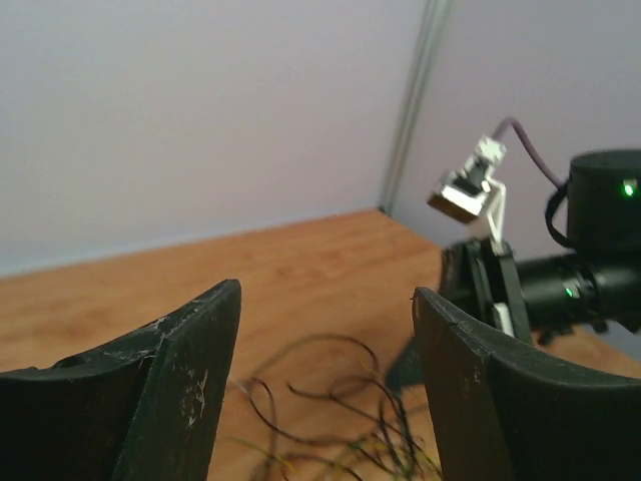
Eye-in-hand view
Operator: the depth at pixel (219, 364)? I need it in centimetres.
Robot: Approximately 12.4 centimetres
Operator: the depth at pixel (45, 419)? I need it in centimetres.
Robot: Approximately 5.2 centimetres
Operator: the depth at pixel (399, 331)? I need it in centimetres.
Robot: Approximately 57.6 centimetres
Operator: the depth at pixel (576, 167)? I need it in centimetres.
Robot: Approximately 26.6 centimetres
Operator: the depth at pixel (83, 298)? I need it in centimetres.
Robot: Approximately 52.3 centimetres
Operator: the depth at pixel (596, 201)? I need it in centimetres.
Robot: Approximately 25.6 centimetres
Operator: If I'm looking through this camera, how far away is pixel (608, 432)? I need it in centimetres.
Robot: Approximately 4.9 centimetres
